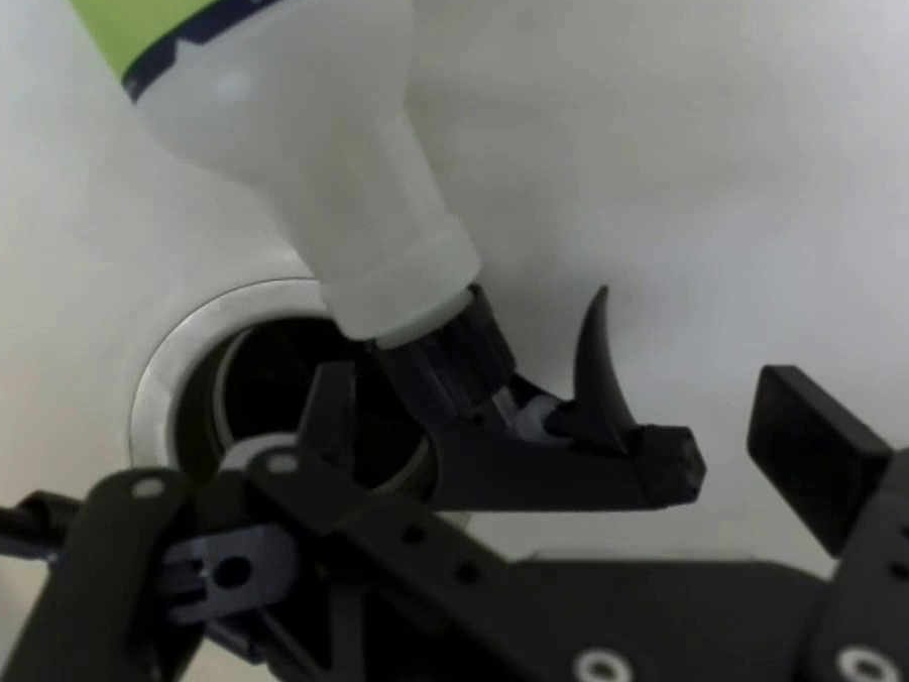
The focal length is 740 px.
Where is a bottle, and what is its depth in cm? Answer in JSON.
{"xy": [256, 42], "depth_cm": 14.1}
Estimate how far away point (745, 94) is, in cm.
20.4
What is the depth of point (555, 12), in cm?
20.0
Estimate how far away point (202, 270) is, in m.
0.224
